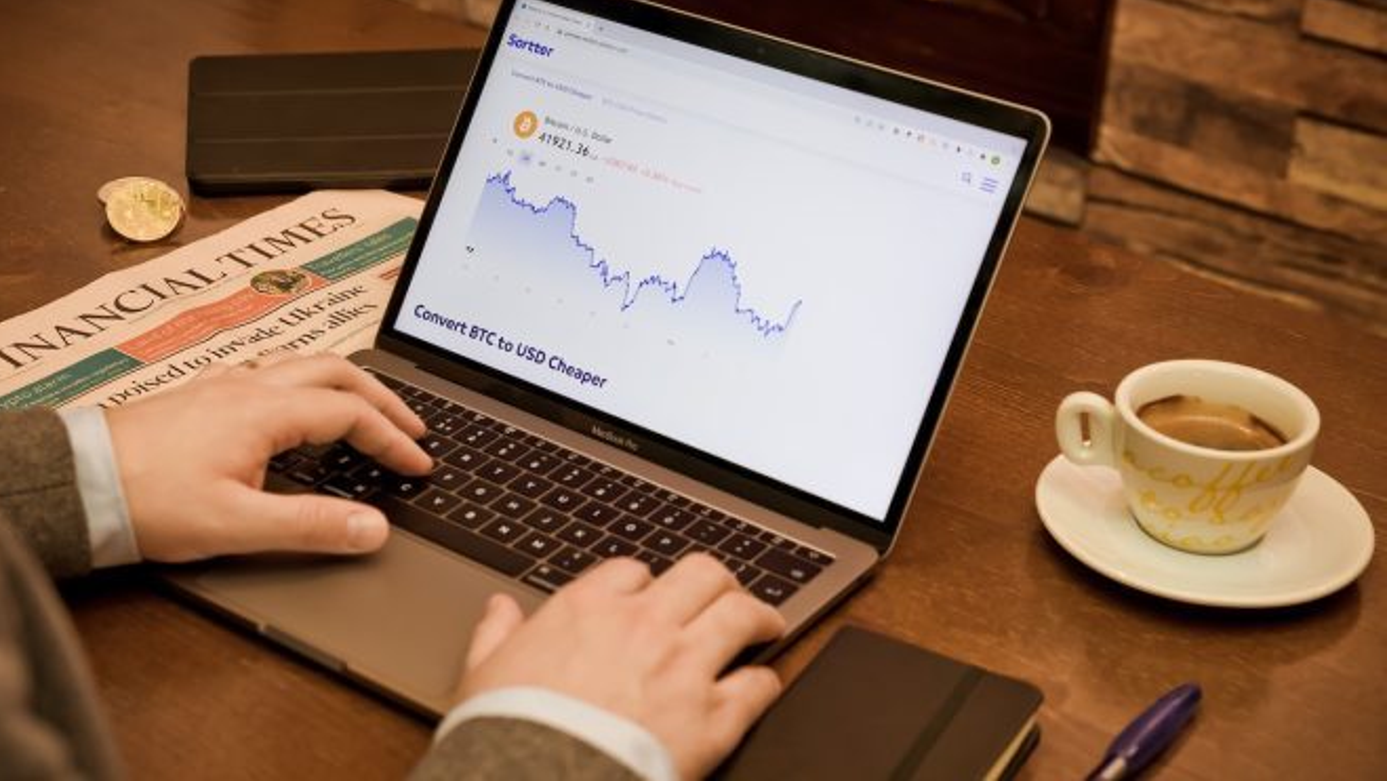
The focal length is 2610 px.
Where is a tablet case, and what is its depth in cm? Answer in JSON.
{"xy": [323, 118], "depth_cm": 156.6}
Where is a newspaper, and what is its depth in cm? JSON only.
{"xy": [182, 314], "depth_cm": 137.0}
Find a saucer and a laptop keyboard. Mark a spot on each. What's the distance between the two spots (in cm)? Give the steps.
Saucer: at (1230, 582), depth ~ 113.5 cm
Laptop keyboard: at (544, 504), depth ~ 118.5 cm
Gap in the image plane ~ 30.1 cm
Depth gap = 118.5 - 113.5 = 5.0 cm
Straight-line distance = sqrt(gap in the image plane**2 + depth gap**2) = sqrt(30.1**2 + 5.0**2) = 30.5 cm
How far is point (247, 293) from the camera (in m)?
1.40
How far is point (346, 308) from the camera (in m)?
1.38
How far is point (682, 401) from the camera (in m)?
1.21
